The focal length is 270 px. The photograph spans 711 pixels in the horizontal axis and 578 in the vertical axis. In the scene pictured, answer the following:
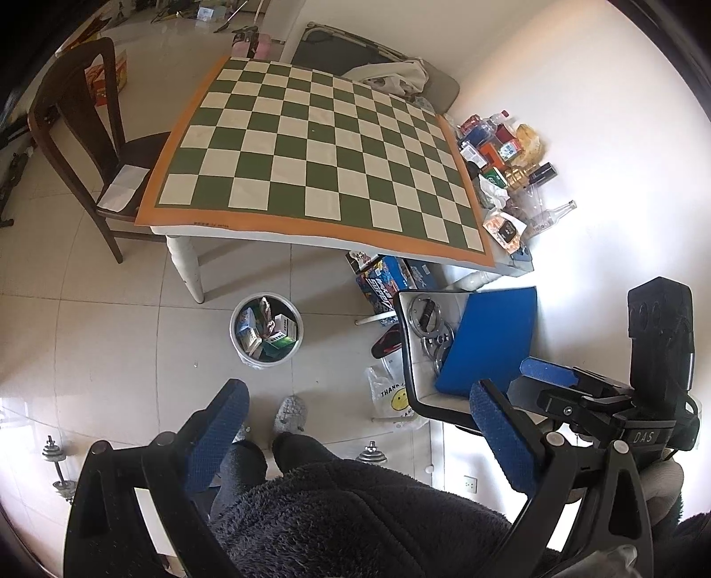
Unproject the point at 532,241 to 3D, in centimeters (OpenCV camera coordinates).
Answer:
(66.5, -24.2, 86.2)

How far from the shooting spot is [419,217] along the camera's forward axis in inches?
25.82

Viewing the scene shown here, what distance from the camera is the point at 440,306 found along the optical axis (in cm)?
100.3

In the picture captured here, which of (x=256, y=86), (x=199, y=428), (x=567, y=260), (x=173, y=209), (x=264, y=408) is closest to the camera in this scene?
(x=199, y=428)

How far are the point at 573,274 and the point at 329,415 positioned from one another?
113.8 cm

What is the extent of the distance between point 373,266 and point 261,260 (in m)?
0.52

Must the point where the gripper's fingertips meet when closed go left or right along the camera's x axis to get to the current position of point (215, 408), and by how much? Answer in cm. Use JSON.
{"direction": "left", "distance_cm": 5.9}

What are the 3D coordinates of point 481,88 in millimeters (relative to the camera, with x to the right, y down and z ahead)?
(642, -1127, 967)

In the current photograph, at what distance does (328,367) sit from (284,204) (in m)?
0.86

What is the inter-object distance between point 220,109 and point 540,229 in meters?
1.08

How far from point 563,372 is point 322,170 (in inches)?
22.85

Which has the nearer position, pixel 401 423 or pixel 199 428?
pixel 199 428

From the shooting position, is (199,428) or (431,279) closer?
(199,428)

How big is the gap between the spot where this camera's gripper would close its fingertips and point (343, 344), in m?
1.15

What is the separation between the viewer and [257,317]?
2.891 ft

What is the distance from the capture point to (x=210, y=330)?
1010 millimetres

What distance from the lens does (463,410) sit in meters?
0.70

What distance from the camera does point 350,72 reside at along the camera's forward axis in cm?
102.7

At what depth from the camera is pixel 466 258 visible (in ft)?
2.31

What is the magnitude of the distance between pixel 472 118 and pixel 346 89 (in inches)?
20.86

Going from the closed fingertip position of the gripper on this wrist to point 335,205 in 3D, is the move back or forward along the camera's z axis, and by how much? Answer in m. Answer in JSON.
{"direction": "forward", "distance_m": 0.415}

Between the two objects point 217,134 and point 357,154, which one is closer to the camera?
point 217,134

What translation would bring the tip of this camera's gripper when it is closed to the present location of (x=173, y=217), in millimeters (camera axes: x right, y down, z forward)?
(-325, -189, 250)

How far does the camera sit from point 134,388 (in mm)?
789

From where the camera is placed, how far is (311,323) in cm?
122.4

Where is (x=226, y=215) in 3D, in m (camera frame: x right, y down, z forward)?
(-0.236, -0.162, 0.430)

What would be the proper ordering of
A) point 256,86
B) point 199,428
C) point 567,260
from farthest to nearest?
point 567,260 > point 256,86 > point 199,428
